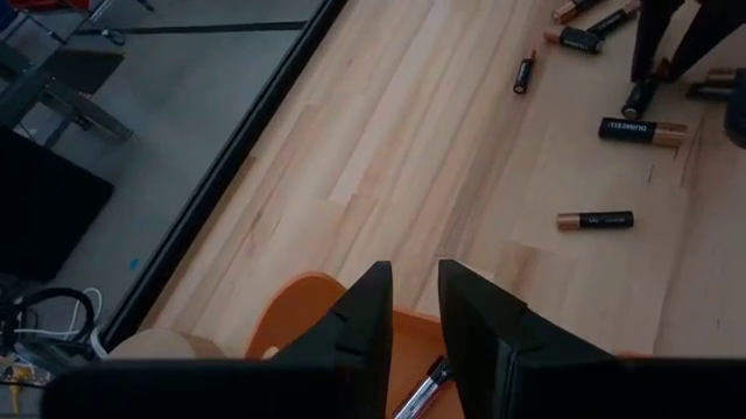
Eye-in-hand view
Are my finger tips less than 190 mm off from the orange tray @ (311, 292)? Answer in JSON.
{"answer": true}
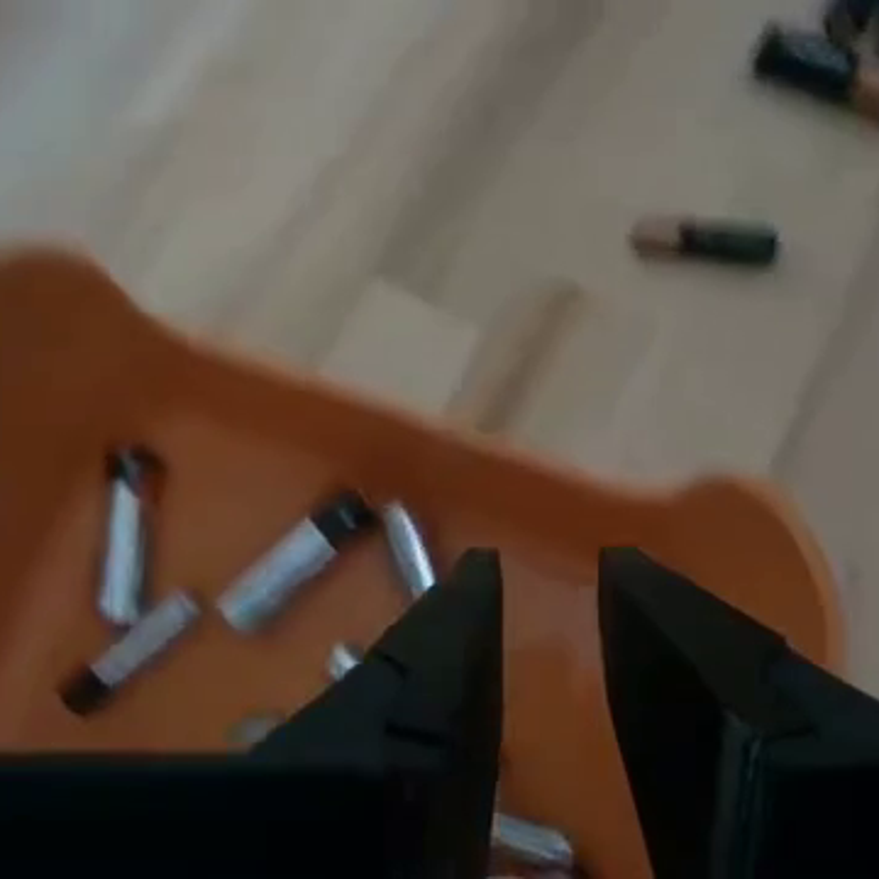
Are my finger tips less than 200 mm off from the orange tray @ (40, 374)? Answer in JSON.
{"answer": true}
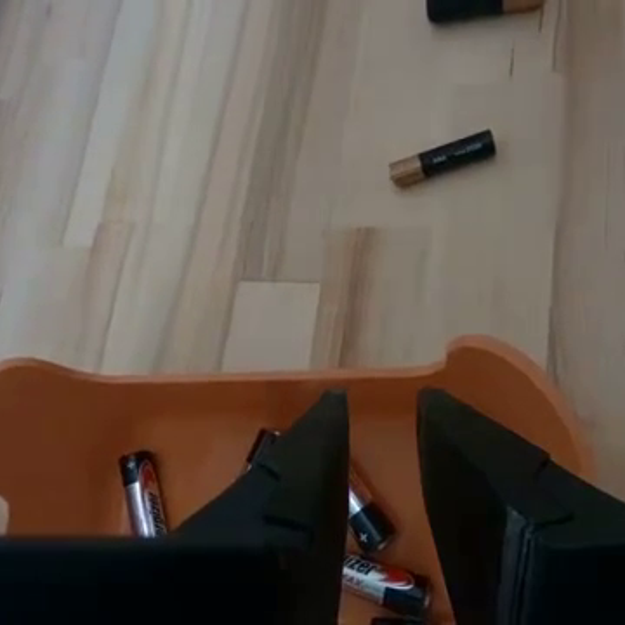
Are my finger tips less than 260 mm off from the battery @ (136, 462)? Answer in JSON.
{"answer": true}
